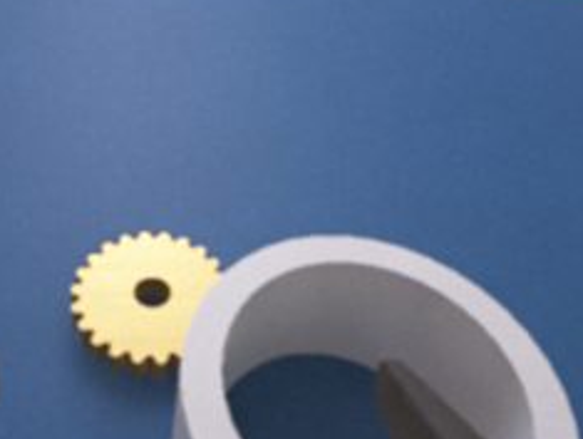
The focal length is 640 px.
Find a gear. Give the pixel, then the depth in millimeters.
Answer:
(135, 326), 207 millimeters

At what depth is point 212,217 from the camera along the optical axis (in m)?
0.262

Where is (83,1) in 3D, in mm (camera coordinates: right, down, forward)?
(-127, -134, 368)

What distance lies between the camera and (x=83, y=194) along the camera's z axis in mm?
257

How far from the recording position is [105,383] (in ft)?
0.665

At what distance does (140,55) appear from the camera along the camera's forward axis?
33.7 centimetres

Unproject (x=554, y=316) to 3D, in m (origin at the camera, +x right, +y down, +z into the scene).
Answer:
(0.095, 0.035, 0.259)

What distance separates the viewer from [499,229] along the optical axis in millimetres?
288

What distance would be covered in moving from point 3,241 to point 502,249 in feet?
0.655

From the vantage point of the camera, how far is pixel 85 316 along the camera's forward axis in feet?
0.675

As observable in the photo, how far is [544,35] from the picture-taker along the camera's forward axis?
0.424 m

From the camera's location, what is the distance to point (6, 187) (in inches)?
9.92
